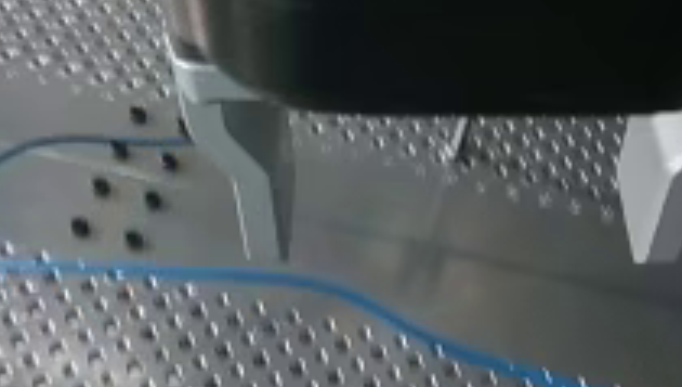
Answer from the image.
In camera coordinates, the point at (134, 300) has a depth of 53.2 cm.
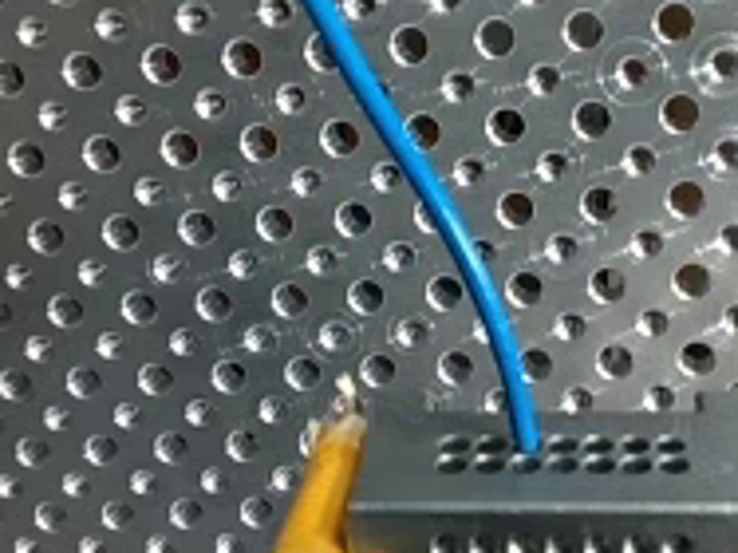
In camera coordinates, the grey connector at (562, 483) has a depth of 12.0 cm.
